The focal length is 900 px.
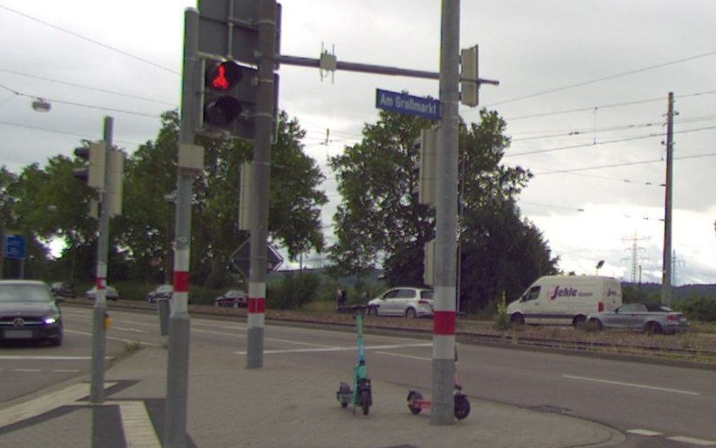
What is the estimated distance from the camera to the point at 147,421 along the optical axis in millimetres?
9935

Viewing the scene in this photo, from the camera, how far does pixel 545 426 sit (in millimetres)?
9114

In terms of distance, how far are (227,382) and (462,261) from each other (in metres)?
45.5

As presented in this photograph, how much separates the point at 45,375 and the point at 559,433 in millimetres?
9757

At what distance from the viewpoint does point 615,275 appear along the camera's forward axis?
40.8 metres

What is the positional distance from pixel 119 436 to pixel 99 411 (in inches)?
74.7

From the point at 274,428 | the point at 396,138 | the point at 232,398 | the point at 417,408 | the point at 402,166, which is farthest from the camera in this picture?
the point at 396,138

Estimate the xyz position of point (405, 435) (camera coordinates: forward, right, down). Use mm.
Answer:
(8711, 483, 1996)

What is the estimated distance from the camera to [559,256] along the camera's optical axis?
58064 millimetres

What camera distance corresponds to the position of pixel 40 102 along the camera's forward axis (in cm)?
3751

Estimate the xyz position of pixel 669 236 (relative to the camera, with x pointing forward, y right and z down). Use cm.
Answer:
(4622, 1654, 59)

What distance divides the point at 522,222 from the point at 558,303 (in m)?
14.8

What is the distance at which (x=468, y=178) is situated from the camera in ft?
189

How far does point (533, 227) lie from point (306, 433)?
4774cm

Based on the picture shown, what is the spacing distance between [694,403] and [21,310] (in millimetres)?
15043

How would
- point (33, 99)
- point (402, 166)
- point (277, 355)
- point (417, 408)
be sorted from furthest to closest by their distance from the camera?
point (402, 166) > point (33, 99) > point (277, 355) > point (417, 408)

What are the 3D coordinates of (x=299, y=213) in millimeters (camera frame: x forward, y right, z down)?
(73492, -4515, -769)

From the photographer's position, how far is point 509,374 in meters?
14.9

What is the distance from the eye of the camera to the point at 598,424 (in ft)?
31.0

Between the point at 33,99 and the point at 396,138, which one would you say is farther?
the point at 396,138

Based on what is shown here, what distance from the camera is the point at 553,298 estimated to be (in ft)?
138

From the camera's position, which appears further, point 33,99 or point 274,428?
point 33,99

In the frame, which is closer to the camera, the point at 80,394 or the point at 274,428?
the point at 274,428
